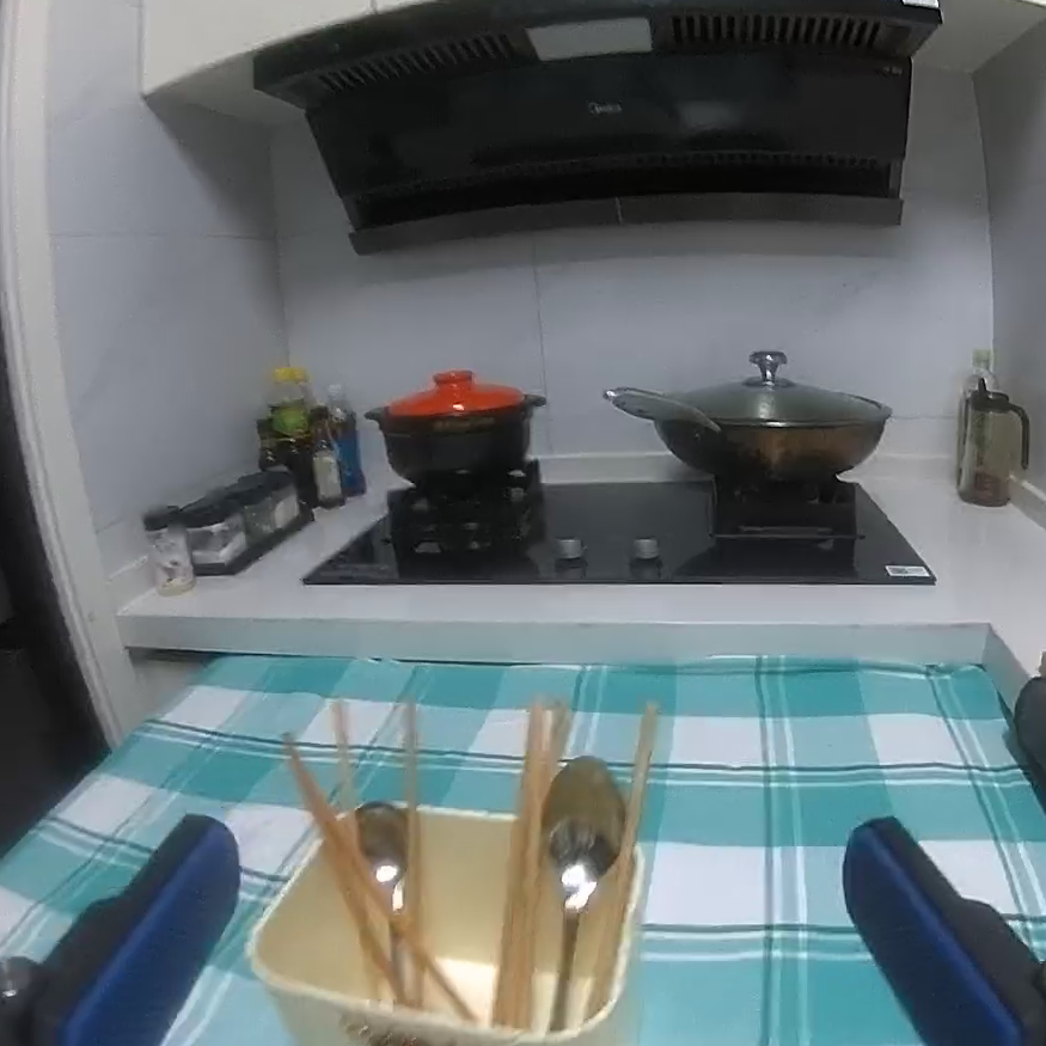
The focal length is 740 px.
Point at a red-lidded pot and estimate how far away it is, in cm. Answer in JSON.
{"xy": [460, 424], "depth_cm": 91.8}
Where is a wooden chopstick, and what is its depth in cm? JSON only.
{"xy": [612, 884], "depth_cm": 32.7}
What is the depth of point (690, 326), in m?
1.130
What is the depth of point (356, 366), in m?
1.264
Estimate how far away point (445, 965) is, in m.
0.400
